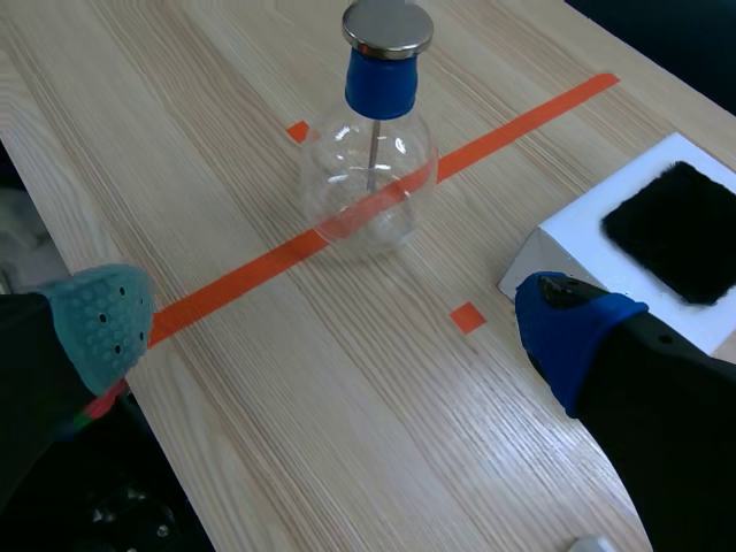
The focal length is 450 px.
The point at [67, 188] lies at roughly thirty-four centimetres from the camera.
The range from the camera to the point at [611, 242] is twenty-seven centimetres.
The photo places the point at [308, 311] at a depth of thirty-one centimetres.
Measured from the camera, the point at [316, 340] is thirty centimetres away.
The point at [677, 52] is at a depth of fifty-two centimetres.
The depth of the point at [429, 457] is twenty-seven centimetres.
